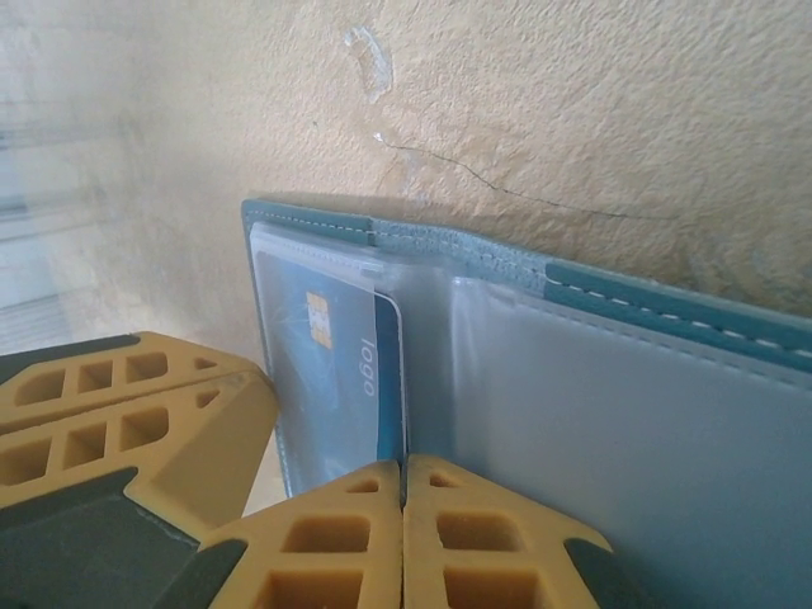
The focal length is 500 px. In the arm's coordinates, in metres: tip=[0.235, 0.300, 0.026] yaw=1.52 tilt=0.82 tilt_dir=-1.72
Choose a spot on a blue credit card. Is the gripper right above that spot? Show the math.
Blue credit card: at (331, 330)
Where the gripper would land: (461, 445)
Gap right in the picture ≈ -0.024 m
Gap up in the picture ≈ 0.023 m
Picture right, in the arm's axes = (cos(yaw), sin(yaw)) = (cos(1.52), sin(1.52)) = (0.051, 0.999)
Picture up, in the arm's axes = (-sin(yaw), cos(yaw)) = (-0.999, 0.051)
Move = gap right * picture right + gap up * picture up = -0.024 * (0.051, 0.999) + 0.023 * (-0.999, 0.051) = (-0.024, -0.023) m
New position = tip + move = (0.235, 0.300) + (-0.024, -0.023) = (0.211, 0.277) m
Length of the move = sqrt((-0.024)^2 + (-0.023)^2) = 0.033 m
Lined up (within 0.02 m)? 0.033 >= 0.02, so no
